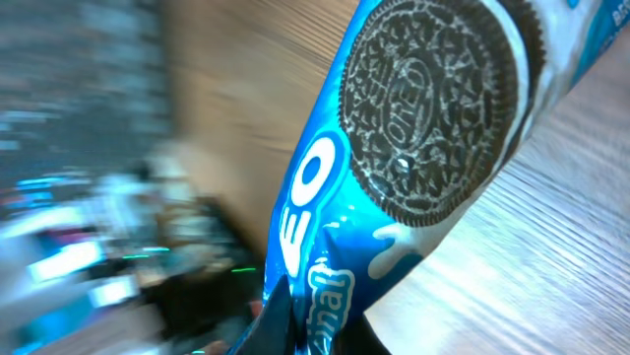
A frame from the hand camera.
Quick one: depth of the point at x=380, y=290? Approx. 2.6 inches.
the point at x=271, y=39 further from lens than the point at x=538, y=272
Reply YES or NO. YES.
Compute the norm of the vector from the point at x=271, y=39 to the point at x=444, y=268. Approx. 8.8 inches.
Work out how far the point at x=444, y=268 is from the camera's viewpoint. Approx. 8.8 inches.
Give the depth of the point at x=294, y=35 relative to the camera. Approx. 9.7 inches.
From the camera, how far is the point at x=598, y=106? Approx. 5.2 inches.
